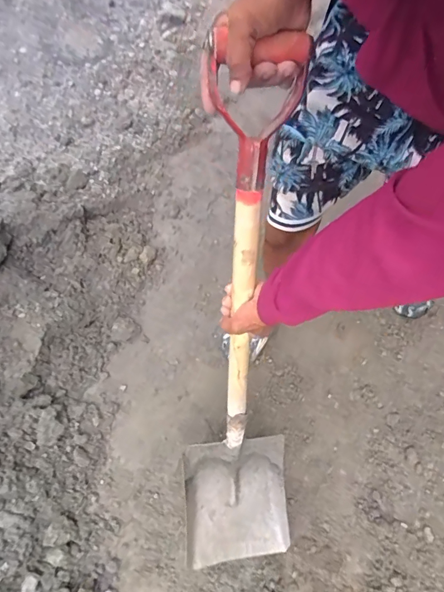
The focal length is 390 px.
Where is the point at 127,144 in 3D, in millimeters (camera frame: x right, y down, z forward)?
(-335, -541, 1380)

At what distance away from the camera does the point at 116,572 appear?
967mm

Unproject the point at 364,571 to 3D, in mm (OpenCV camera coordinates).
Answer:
(355, 687, 973)

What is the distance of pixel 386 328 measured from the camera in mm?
1145

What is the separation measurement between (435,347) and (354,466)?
422 millimetres

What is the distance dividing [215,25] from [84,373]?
921mm

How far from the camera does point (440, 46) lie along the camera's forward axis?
0.394m

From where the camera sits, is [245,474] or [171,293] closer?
[245,474]

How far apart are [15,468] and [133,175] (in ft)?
3.068

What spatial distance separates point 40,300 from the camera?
40.14 inches

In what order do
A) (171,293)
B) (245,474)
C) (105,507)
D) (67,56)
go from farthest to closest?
1. (67,56)
2. (171,293)
3. (105,507)
4. (245,474)

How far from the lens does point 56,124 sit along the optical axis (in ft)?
4.636

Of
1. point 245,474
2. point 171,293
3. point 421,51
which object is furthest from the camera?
point 171,293

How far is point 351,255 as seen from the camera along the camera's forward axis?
374 mm

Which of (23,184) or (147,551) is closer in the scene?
(147,551)

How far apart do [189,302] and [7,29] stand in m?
1.487

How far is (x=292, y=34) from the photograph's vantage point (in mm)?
403

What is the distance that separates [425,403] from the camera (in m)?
1.074

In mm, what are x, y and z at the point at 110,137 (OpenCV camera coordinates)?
(-404, -576, 1405)

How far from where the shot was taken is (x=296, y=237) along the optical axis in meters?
0.714

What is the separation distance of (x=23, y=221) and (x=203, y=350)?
0.613 metres

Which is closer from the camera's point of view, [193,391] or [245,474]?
[245,474]

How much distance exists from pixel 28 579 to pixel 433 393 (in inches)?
43.52
